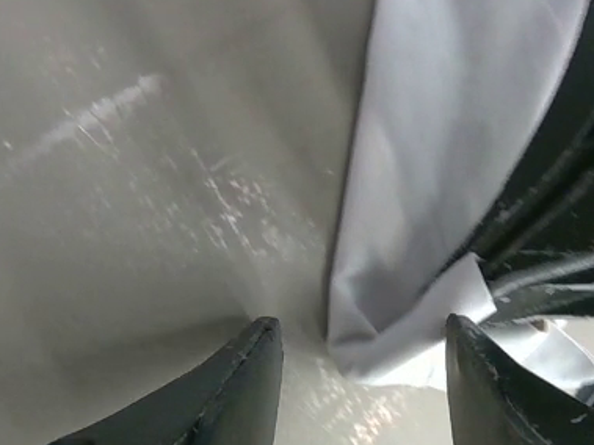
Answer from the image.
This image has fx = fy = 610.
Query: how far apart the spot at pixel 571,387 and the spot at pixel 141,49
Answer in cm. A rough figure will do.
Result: 20cm.
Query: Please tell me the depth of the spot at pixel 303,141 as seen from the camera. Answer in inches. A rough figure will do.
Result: 6in.
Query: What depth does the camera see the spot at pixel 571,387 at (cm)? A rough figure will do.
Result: 23cm.
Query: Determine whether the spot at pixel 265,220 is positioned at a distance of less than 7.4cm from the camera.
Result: Nope.
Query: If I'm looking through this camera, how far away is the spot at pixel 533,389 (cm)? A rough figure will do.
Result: 9cm.
